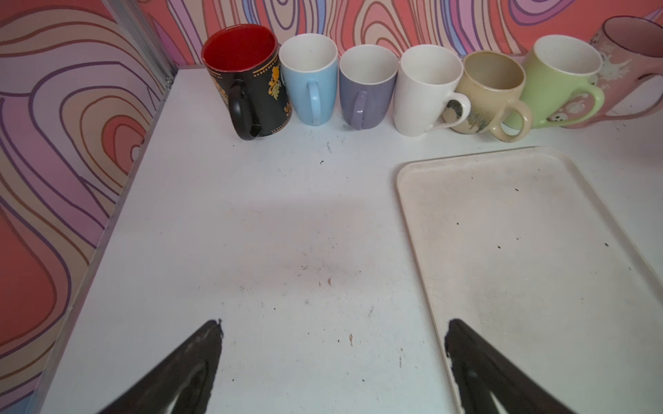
So how far away from us is the point at (429, 108) in this picture?
1: 6.5 cm 2: 32.0 cm 3: 18.8 cm 4: 11.1 cm
2: 32.0 cm
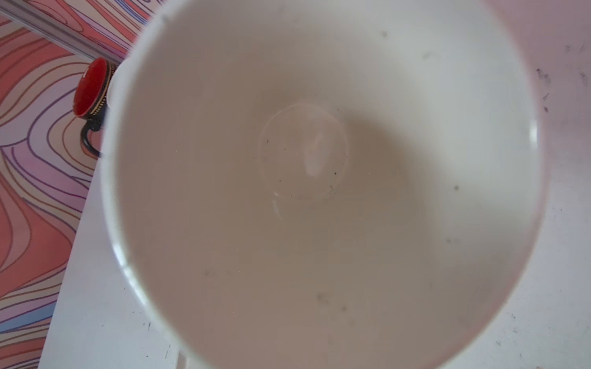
So how far away from us is the point at (69, 292) in this picture?
1: 58.3 cm 2: 39.3 cm 3: 128.8 cm 4: 86.7 cm
1: 58.3 cm
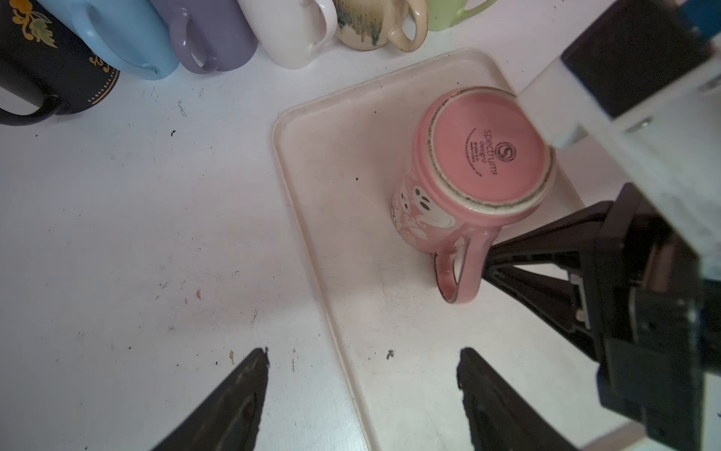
So how far away from us is the point at (301, 433) in this picture?
1: 21.4 cm 2: 11.5 cm
1: 21.4 cm
